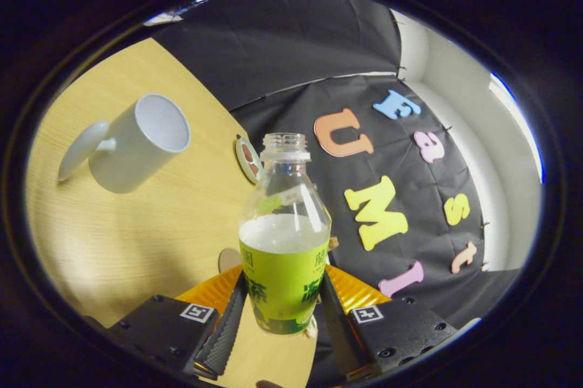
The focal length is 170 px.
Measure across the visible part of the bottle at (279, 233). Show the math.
Physical size ≈ 5.3 cm
Opposite edges: (238, 230), (329, 237)
Size in the image = sqrt((329 - 238)^2 + (237 - 230)^2) = 91 px
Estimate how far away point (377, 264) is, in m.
0.684
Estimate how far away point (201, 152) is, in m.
0.376
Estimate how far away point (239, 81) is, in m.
0.735
